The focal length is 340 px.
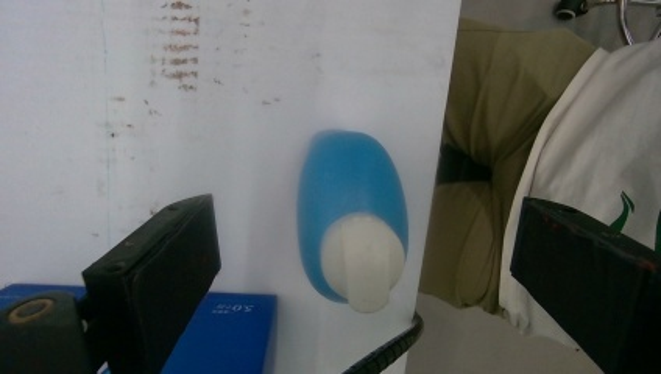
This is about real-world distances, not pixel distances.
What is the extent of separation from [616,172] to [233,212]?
14.75 inches

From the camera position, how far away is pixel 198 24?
0.927 ft

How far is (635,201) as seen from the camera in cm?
32.1

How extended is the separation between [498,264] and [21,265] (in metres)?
0.511

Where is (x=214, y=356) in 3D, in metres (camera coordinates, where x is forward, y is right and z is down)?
(0.244, -0.084, 0.122)

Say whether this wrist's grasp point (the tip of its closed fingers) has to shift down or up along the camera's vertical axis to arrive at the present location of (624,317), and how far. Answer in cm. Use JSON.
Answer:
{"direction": "down", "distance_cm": 1.7}

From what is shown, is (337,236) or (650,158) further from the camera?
(650,158)

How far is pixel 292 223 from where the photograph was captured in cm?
31.6

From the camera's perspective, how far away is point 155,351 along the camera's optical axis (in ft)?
0.221

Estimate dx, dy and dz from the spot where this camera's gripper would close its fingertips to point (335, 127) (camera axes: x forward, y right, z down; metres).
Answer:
(0.191, -0.005, -0.062)

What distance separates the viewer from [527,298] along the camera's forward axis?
0.406 metres

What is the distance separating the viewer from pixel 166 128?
294 mm

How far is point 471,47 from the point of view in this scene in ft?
1.340

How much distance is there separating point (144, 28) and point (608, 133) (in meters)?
0.449

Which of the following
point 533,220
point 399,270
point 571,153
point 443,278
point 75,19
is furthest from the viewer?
point 443,278

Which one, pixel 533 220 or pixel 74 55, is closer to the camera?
pixel 533 220

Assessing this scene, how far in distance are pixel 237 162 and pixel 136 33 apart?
0.134 meters

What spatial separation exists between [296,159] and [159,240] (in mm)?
237

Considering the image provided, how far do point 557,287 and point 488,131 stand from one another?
39.7 cm

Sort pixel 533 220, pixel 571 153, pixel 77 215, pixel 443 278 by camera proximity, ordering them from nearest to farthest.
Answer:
pixel 533 220 < pixel 77 215 < pixel 571 153 < pixel 443 278

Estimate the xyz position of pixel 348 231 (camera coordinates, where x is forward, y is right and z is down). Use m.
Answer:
(0.127, 0.007, 0.016)

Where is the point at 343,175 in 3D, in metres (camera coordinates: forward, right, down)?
(0.152, 0.006, -0.006)

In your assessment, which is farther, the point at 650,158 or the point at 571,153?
the point at 571,153

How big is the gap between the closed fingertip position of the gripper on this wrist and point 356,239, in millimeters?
15

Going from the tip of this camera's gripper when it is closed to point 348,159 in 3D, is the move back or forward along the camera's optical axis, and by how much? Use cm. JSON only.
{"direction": "forward", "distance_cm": 4.6}

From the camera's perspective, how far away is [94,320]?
0.061 meters

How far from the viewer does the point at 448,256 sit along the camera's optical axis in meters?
0.458
